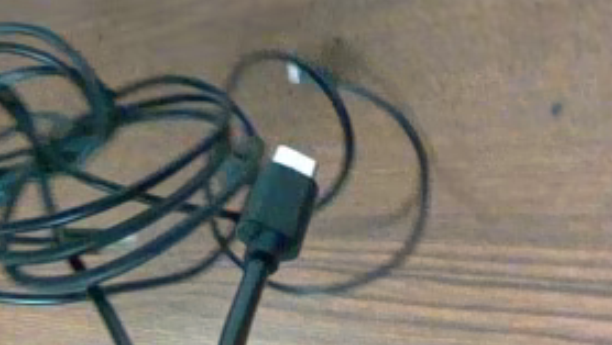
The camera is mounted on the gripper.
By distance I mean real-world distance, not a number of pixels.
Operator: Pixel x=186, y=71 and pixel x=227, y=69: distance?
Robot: 3.2cm
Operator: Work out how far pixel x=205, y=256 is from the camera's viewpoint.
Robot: 40.0cm
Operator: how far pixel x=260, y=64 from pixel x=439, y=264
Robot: 14.6cm
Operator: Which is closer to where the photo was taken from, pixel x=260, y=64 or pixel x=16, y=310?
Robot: Pixel x=260, y=64
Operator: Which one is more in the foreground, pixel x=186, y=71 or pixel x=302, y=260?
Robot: Pixel x=302, y=260
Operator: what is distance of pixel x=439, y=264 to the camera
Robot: 32.8cm
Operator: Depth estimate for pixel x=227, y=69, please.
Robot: 40.5cm
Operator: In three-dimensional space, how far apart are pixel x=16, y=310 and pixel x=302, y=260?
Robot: 24.4cm
